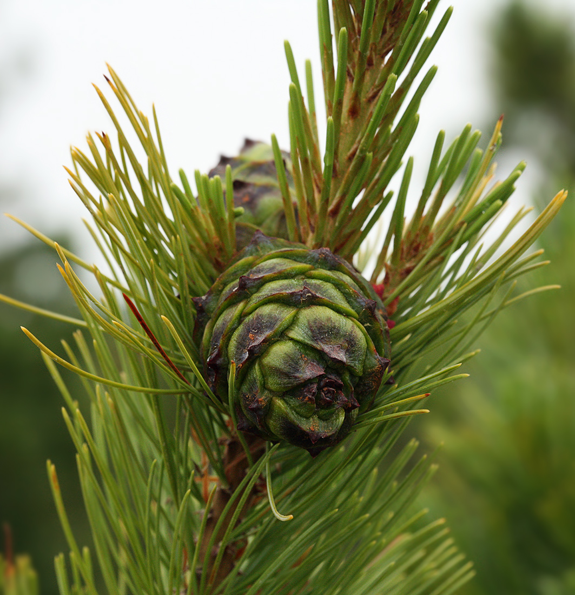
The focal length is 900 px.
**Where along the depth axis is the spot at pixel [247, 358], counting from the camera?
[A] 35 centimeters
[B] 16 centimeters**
B

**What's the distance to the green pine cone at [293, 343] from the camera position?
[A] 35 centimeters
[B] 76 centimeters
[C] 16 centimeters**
C

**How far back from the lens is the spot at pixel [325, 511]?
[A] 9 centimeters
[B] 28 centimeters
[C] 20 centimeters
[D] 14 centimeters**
C

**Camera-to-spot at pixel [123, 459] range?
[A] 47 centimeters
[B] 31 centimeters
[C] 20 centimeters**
C

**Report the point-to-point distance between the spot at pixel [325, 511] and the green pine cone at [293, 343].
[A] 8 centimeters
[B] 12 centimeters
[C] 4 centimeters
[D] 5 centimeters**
D

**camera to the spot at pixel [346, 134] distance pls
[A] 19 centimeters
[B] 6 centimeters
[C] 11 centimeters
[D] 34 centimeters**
A

